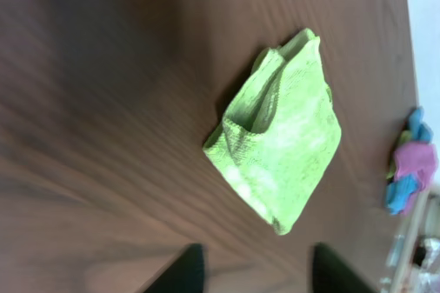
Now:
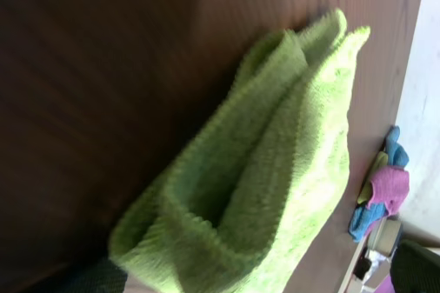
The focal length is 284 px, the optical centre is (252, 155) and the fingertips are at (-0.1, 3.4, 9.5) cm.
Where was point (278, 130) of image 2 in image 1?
[268, 94]
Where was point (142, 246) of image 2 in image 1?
[216, 144]
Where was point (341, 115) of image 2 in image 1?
[317, 87]
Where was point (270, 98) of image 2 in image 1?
[267, 79]
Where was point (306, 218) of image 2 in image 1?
[309, 155]
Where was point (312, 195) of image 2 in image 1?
[308, 137]
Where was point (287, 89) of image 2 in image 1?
[275, 74]
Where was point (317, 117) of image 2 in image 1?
[296, 87]
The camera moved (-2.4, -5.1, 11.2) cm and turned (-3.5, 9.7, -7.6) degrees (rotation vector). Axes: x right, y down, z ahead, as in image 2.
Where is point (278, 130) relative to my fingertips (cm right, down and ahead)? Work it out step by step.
In image 1: (268, 94)
Lens distortion: small
Without the rotation = (268, 94) rotated by (3.5, -9.7, 7.6) degrees = (229, 75)
Disparity in y = 75 - 130 = -55 px
Pixels from centre = 75 - 155 = -80 px
Depth = (focal length * move down - pixels from centre * move ahead) / disparity = (284 * (-5.1) - (-80) * 11.2) / (-55) = (-1448.4 - (-896)) / (-55) = -552.4 / (-55) = 10.0 cm
Right of the camera = (x - centre x) * depth / focal length = (278 - 252) * 10.0 / 284 = 0.9 cm
Down from the camera = (y - centre y) * depth / focal length = (130 - 155) * 10.0 / 284 = -0.9 cm
From the fingertips = (right, down, depth) - fingertips = (0.9, -0.9, 10.0) - (-0.1, 3.4, 9.5) = (1.0, -4.3, 0.5) cm
Between the fingers? no
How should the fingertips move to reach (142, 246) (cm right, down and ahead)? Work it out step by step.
In image 1: (216, 144)
Lens distortion: small
Without the rotation = (216, 144) rotated by (3.5, -9.7, 7.6) degrees = (168, 118)
Disparity in y = 118 - 246 = -128 px
Pixels from centre = 118 - 155 = -37 px
Depth = (focal length * move down - pixels from centre * move ahead) / disparity = (284 * (-5.1) - (-37) * 11.2) / (-128) = (-1448.4 - (-414.4)) / (-128) = -1034 / (-128) = 8.1 cm
Right of the camera = (x - centre x) * depth / focal length = (142 - 252) * 8.1 / 284 = -3.1 cm
Down from the camera = (y - centre y) * depth / focal length = (246 - 155) * 8.1 / 284 = 2.6 cm
From the fingertips = (right, down, depth) - fingertips = (-3.1, 2.6, 8.1) - (-0.1, 3.4, 9.5) = (-3.0, -0.8, -1.4) cm
Between the fingers? maybe
